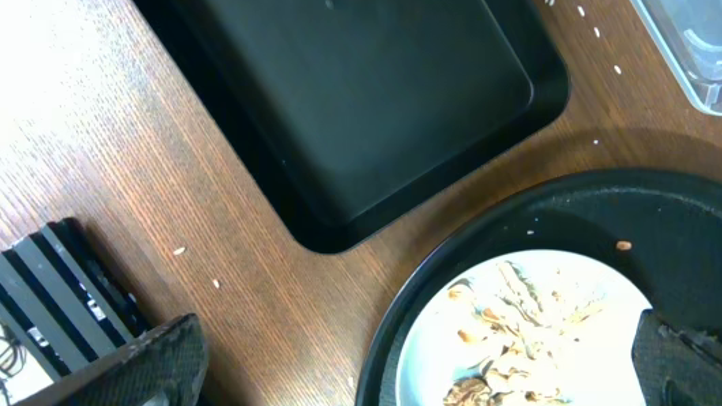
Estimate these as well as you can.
To blur out the part of the pale plate located at 602,384 for privacy, which half of the image should I blur, left or right?
(A) right (B) left
Answer: A
For someone being photographed and looking back at this camera, is the pale plate located at 602,384 on their right or left?
(A) right (B) left
Answer: B
